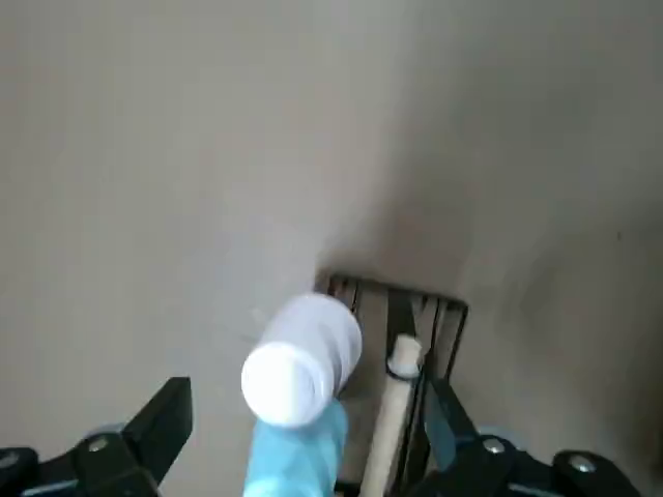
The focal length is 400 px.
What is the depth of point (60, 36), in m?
0.398
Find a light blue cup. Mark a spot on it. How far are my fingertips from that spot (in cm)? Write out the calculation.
Where the fingertips would meet: at (312, 384), depth ~ 15.6 cm
Light blue cup: at (295, 461), depth ~ 26.2 cm
Forward = object depth - fingertip depth = 26.2 - 15.6 = 10.6 cm
Right of the fingertips ~ -1.6 cm
Down from the fingertips ~ 8.5 cm
Straight-line distance = sqrt(forward**2 + right**2 + down**2) = sqrt(10.6**2 + (-1.6)**2 + 8.5**2) = 13.7 cm
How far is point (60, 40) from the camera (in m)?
0.399
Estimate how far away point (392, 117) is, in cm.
36.8
